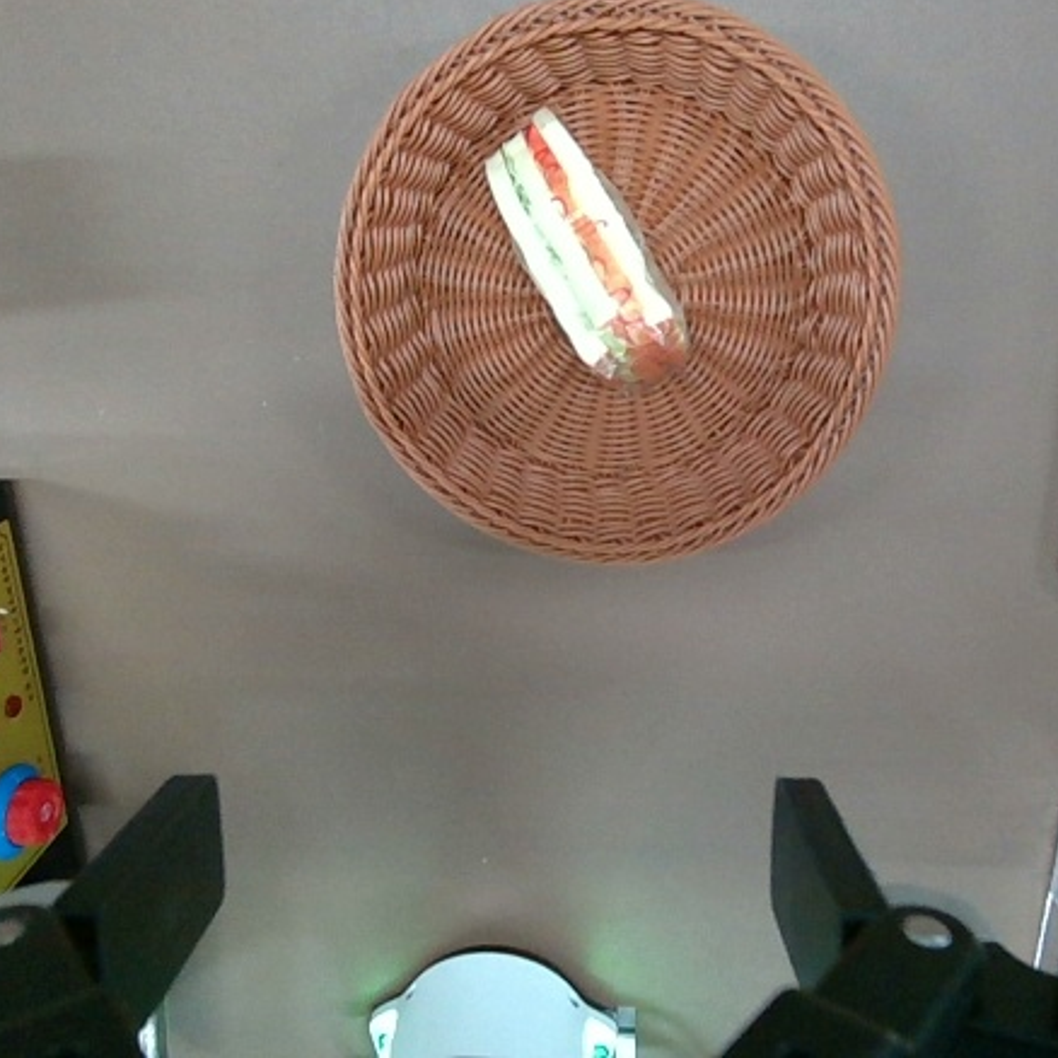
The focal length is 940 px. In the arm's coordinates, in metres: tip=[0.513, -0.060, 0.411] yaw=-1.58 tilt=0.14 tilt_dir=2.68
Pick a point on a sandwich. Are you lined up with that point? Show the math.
Sandwich: at (585, 250)
Where the gripper would land: (590, 383)
Gap right in the picture ≈ 0.001 m
Gap up in the picture ≈ 0.079 m
Picture right, in the arm's axes = (cos(yaw), sin(yaw)) = (cos(-1.58), sin(-1.58)) = (-0.009, -1.000)
Picture up, in the arm's axes = (-sin(yaw), cos(yaw)) = (1.000, -0.009)
Move = gap right * picture right + gap up * picture up = 0.001 * (-0.009, -1.000) + 0.079 * (1.000, -0.009) = (0.079, -0.002) m
New position = tip + move = (0.513, -0.060) + (0.079, -0.002) = (0.592, -0.062) m
Distance to move = sqrt(0.079^2 + (-0.002)^2) = 0.079 m
Lined up (within 0.02 m)? 0.079 >= 0.02, so no
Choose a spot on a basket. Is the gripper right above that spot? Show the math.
Basket: at (423, 382)
Where the gripper would land: (590, 383)
Gap right in the picture ≈ -0.095 m
Gap up in the picture ≈ 0.002 m
Picture right, in the arm's axes = (cos(yaw), sin(yaw)) = (cos(-1.58), sin(-1.58)) = (-0.009, -1.000)
Picture up, in the arm's axes = (-sin(yaw), cos(yaw)) = (1.000, -0.009)
Move = gap right * picture right + gap up * picture up = -0.095 * (-0.009, -1.000) + 0.002 * (1.000, -0.009) = (0.003, 0.095) m
New position = tip + move = (0.513, -0.060) + (0.003, 0.095) = (0.516, 0.035) m
Distance to move = sqrt(0.003^2 + 0.095^2) = 0.095 m
Lined up (within 0.02 m)? 0.095 >= 0.02, so no
